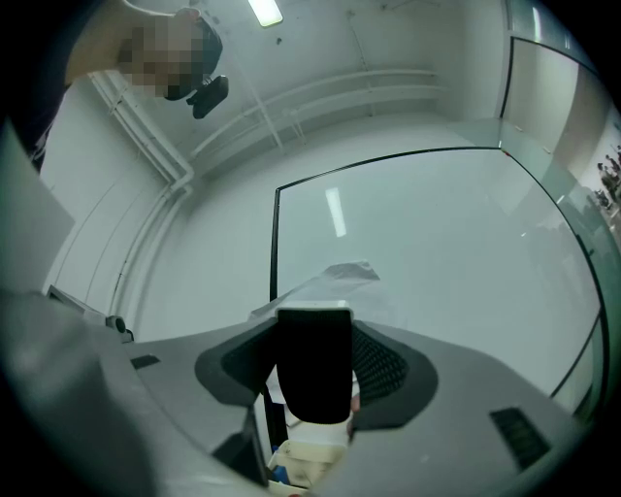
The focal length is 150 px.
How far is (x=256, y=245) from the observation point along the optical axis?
0.957 m

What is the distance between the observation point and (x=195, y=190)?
1.961 metres

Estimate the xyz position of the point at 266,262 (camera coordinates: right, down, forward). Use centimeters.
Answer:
(-28.0, 8.4, 85.1)

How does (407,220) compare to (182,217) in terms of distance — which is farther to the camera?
(182,217)

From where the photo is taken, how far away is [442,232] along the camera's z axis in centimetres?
28.3

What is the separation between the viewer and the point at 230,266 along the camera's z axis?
36.73 inches

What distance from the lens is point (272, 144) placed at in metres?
1.971

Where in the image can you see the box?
(308, 454)

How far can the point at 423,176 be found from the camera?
386 millimetres

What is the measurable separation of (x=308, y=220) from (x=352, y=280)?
8.78 inches

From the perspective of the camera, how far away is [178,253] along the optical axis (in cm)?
133.4

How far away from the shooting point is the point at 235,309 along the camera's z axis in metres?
0.747

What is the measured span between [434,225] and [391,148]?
127.6 centimetres

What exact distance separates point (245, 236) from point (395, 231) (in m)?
1.006

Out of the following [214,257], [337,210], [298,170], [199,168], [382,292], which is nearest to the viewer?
[382,292]

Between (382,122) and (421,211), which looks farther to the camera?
(382,122)

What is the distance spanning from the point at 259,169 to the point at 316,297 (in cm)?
190.6

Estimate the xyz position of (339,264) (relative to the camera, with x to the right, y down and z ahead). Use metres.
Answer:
(0.052, 0.032, 0.294)
